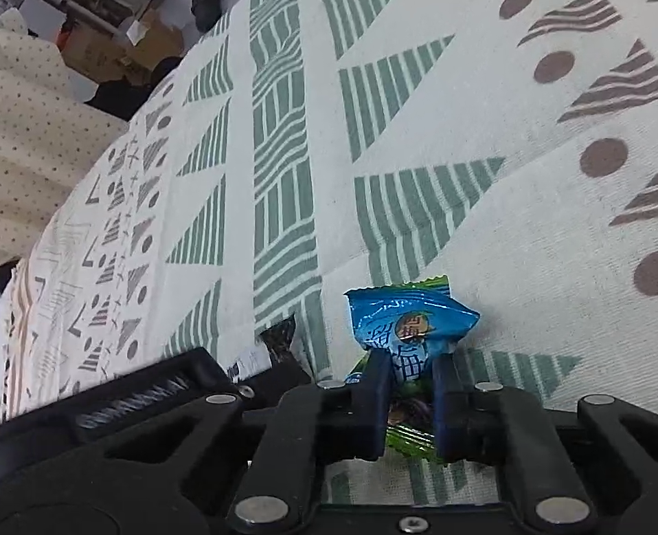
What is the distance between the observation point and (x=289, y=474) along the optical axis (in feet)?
0.224

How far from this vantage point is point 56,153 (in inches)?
31.53

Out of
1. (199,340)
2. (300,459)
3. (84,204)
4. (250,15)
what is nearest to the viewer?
(300,459)

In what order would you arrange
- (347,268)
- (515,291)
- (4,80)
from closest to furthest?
(515,291)
(347,268)
(4,80)

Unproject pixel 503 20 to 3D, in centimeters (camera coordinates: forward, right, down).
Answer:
(19.9, 7.5, -10.9)

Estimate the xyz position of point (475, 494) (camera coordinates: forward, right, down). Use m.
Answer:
(0.148, 0.044, 0.073)

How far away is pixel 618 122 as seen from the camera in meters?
0.149

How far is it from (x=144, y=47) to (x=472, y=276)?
1.958 meters

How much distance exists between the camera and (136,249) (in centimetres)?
41.1

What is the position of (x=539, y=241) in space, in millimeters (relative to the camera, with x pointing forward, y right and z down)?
(160, 70, -8)

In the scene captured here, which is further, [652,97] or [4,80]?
[4,80]

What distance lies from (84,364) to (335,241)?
31.5cm

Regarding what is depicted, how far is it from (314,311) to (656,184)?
148 millimetres

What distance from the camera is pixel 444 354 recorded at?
0.127 meters

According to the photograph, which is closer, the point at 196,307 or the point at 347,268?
the point at 347,268

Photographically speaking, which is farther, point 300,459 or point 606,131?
point 606,131

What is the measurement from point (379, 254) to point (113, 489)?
0.161 m

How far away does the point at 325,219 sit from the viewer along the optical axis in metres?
0.242

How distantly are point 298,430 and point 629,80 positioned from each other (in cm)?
15.9

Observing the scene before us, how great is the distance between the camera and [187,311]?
0.308 m

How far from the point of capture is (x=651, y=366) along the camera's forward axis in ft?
0.399

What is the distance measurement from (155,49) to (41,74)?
1.082 metres

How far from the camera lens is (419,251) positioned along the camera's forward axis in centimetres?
19.6
